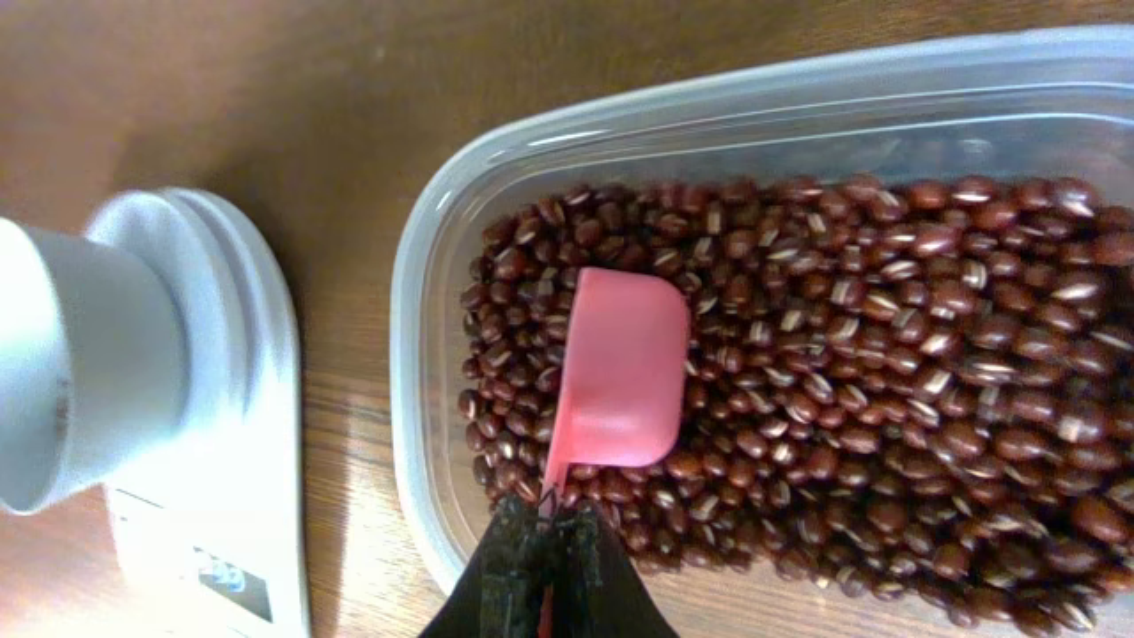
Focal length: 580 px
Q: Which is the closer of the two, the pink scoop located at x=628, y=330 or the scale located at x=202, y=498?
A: pink scoop
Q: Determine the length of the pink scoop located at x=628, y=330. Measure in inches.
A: 1.5
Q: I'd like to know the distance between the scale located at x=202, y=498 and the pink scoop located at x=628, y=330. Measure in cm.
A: 26.5
